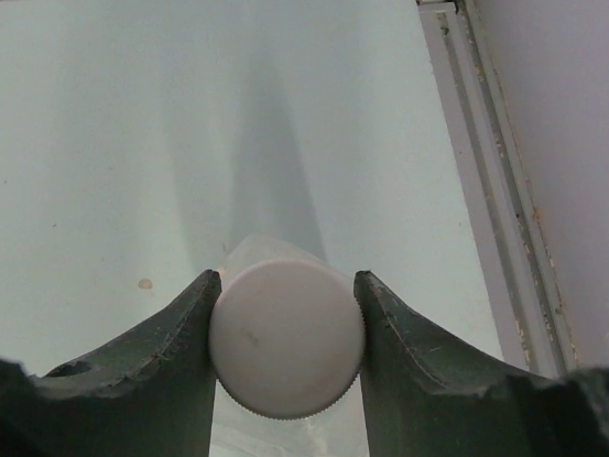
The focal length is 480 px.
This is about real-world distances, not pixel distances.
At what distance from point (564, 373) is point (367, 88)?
0.283m

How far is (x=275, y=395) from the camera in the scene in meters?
0.113

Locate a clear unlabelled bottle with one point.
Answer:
[295,445]

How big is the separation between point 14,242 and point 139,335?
0.315 metres

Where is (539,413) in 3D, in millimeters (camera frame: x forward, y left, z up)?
(43, -21, -17)

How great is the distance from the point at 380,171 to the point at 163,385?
326mm

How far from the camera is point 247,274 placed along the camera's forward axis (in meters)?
0.120

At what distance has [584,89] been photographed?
34.8cm

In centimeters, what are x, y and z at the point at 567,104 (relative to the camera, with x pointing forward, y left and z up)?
(36.7, -20.2, 9.6)

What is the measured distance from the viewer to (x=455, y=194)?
386 mm

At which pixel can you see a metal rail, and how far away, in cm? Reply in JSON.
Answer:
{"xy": [491, 181], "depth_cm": 41.2}

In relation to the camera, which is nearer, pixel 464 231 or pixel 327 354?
pixel 327 354

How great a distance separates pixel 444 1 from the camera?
1.522 ft

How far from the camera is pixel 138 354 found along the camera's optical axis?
8.4 centimetres

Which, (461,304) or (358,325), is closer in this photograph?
(358,325)

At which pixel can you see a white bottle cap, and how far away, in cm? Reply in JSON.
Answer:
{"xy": [286, 340], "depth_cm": 11.6}

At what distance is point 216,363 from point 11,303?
294mm

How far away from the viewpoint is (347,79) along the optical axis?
0.410 m

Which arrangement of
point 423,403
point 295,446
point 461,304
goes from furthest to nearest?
point 461,304, point 295,446, point 423,403

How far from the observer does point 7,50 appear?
39.8cm
